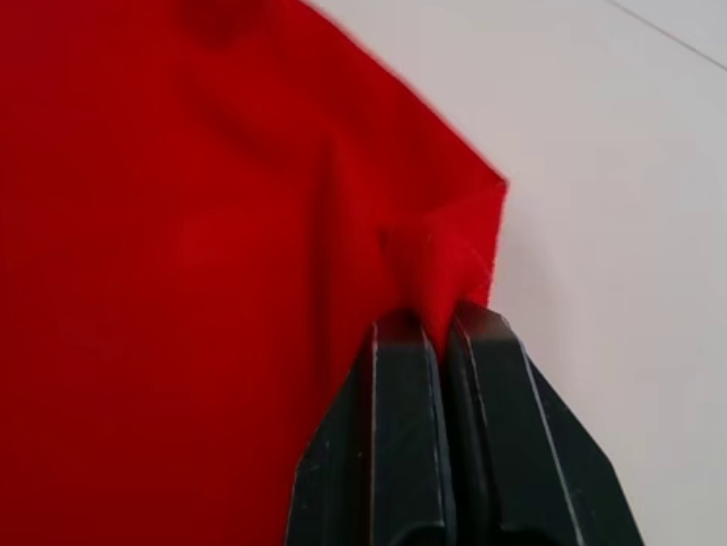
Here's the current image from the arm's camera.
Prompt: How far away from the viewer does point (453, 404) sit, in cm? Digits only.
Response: 6.8

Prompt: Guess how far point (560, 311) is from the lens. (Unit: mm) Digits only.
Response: 145

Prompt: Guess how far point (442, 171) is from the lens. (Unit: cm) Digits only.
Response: 14.5

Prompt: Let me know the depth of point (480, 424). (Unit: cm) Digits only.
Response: 6.4

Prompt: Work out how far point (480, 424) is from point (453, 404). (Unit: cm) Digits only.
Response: 0.5

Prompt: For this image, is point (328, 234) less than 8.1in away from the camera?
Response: Yes.

